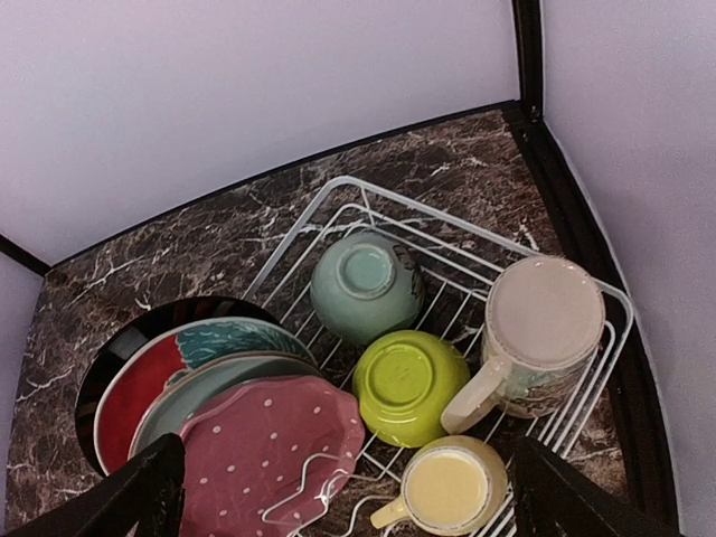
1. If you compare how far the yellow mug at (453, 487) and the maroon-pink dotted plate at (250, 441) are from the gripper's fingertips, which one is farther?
The maroon-pink dotted plate.
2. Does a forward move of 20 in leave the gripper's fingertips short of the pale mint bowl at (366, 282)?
No.
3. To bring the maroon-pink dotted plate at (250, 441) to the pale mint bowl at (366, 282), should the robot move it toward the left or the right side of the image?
Right.
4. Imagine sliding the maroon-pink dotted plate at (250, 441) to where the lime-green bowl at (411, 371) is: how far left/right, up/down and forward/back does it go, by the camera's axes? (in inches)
Right 5.0 in; up 1.8 in; forward 1.7 in.
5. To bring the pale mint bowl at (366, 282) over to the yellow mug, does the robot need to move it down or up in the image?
Down.
